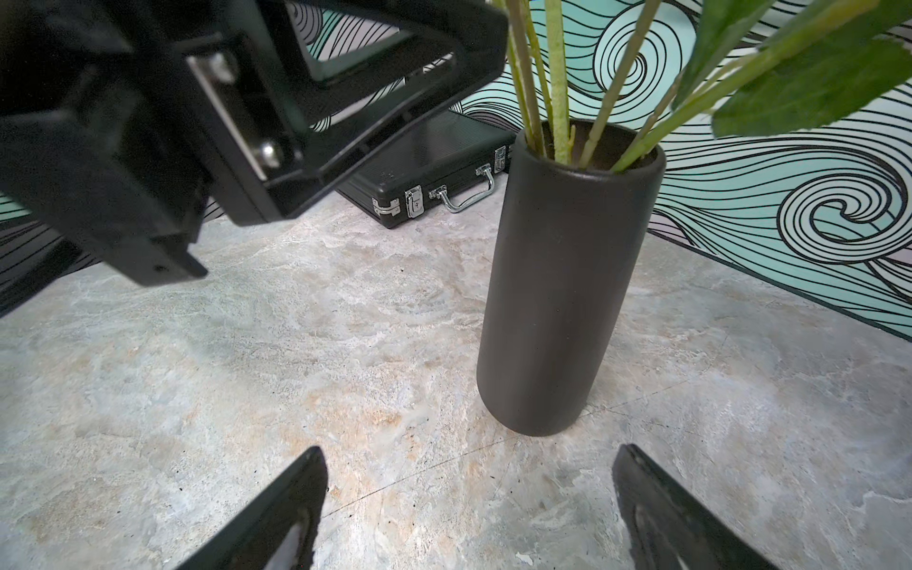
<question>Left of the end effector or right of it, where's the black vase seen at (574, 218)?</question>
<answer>right</answer>
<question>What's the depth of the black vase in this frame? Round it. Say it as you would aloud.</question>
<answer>fifteen centimetres</answer>
